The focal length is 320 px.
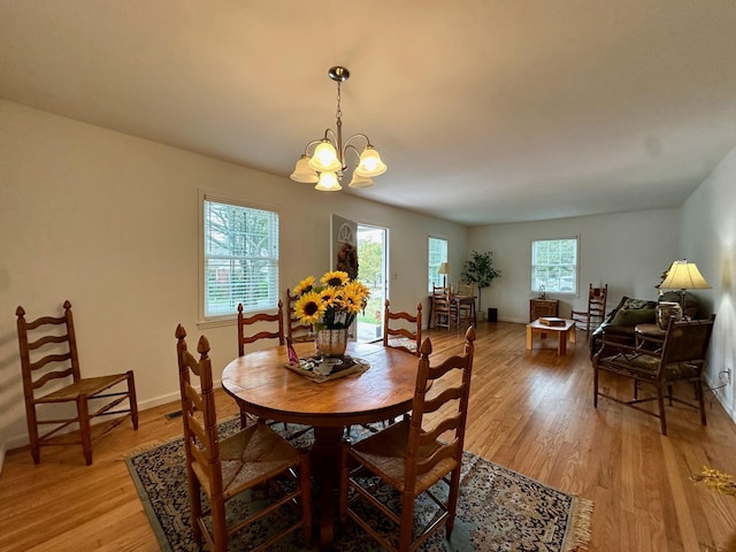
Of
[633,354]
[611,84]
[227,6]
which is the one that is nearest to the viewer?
[227,6]

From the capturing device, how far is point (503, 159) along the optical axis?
10.6 feet

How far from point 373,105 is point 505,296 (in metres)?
6.66

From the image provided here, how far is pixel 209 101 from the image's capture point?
2.17 metres

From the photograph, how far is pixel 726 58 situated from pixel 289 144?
2863 millimetres

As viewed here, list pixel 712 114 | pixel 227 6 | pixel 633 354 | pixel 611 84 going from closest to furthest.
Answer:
1. pixel 227 6
2. pixel 611 84
3. pixel 712 114
4. pixel 633 354

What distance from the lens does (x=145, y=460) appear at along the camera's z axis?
2092mm

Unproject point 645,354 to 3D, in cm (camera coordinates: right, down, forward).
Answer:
(247, 70, 282)

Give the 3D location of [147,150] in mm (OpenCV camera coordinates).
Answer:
(-1933, -1105, 2783)

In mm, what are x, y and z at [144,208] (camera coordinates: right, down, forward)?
(-1956, -588, 2773)

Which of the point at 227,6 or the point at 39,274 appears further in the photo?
the point at 39,274

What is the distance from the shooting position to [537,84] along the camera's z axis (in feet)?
6.39

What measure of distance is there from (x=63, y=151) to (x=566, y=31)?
132 inches

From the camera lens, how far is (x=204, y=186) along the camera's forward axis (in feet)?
10.3

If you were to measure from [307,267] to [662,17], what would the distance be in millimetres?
3567

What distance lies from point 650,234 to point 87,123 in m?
8.25

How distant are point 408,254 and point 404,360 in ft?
13.8

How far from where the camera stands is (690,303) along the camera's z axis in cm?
371

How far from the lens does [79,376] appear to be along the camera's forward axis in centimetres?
242

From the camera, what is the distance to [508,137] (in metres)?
2.71

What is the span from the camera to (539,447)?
7.48 ft

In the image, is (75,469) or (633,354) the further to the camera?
(633,354)

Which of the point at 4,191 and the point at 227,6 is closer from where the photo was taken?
the point at 227,6
